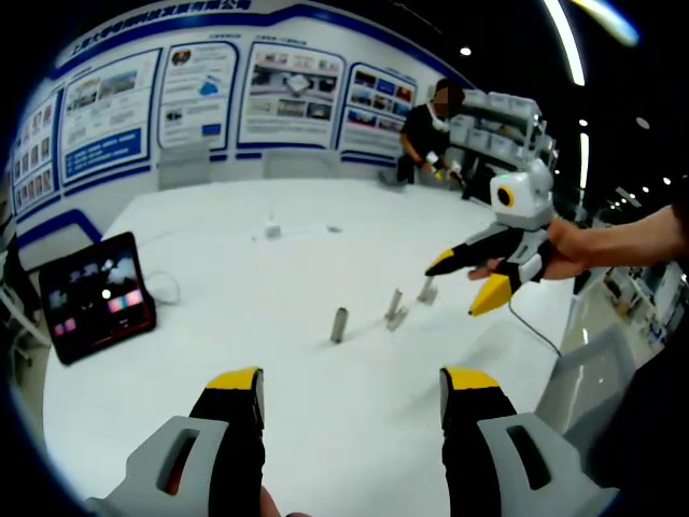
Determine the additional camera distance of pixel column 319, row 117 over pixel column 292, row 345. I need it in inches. 63.3 inches
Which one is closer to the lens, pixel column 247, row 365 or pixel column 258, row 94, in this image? pixel column 247, row 365
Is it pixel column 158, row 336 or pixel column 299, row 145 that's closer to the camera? pixel column 158, row 336
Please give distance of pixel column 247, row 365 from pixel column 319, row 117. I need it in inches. 89.0 inches
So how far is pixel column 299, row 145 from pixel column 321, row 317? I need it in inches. 82.2 inches
